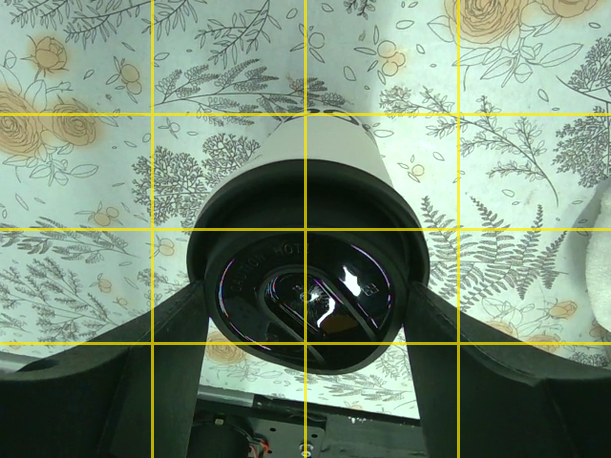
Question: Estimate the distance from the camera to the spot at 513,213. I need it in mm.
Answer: 258 millimeters

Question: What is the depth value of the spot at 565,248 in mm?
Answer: 268 millimeters

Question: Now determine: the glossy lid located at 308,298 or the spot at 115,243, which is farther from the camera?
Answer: the spot at 115,243

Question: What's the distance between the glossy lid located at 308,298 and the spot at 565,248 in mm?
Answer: 217 millimeters

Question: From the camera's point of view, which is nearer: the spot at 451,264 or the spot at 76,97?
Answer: the spot at 76,97

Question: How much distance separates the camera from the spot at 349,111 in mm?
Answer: 233 millimeters

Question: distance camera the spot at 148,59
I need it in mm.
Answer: 228 millimeters

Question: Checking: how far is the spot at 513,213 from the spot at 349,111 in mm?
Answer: 124 millimeters

